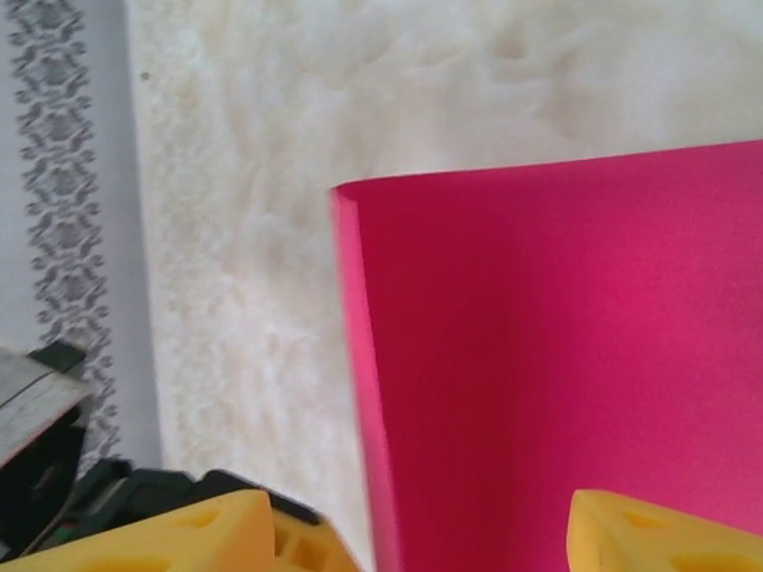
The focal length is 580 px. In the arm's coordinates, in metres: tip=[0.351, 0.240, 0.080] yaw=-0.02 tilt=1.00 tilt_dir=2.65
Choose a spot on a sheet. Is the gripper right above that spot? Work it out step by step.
Sheet: pixel (580, 383)
Where the gripper would land: (661, 440)
Gap right in the image ≈ -0.020 m
Gap up in the image ≈ 0.011 m
Image right, in the arm's axes = (cos(yaw), sin(yaw)) = (cos(-0.02), sin(-0.02)) = (1.000, -0.020)
Image up, in the arm's axes = (-sin(yaw), cos(yaw)) = (0.020, 1.000)
Move = gap right × image right + gap up × image up = -0.020 × (1.000, -0.020) + 0.011 × (0.020, 1.000) = (-0.020, 0.011) m
Goal = tip + move = (0.351, 0.240) + (-0.020, 0.011) = (0.331, 0.251) m
Distance to move = √((-0.020)² + 0.011²) = 0.023 m
Lined up (within 0.02 m)? 0.023 ≥ 0.02, so no
